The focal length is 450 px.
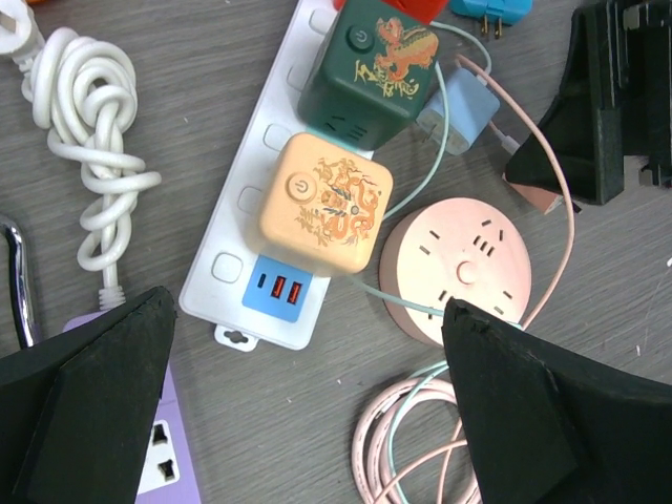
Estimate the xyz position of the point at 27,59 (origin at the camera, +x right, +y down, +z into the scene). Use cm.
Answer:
(-17.0, -10.6, 24.2)

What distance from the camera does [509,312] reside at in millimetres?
307

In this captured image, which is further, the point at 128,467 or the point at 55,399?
the point at 128,467

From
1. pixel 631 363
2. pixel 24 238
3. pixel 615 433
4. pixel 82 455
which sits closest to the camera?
pixel 615 433

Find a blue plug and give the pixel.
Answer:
(494, 8)

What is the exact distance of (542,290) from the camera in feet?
1.15

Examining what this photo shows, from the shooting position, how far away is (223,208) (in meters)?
0.26

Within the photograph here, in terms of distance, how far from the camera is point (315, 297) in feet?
0.88

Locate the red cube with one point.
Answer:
(412, 8)

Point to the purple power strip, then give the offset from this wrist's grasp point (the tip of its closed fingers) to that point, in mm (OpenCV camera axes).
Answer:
[168,467], offset (-81, 97, 89)

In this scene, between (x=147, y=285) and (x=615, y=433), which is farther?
(x=147, y=285)

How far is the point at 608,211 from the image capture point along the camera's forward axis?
378 mm

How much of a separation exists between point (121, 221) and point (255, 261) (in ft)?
0.25

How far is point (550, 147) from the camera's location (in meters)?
0.27

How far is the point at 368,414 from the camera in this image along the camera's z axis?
0.29 metres

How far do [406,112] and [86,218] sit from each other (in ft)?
0.58

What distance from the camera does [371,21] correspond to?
23.1cm

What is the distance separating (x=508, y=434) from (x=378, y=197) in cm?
14.1

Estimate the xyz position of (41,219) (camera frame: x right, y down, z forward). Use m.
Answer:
(-0.172, -0.019, 0.256)

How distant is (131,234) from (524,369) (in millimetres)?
243
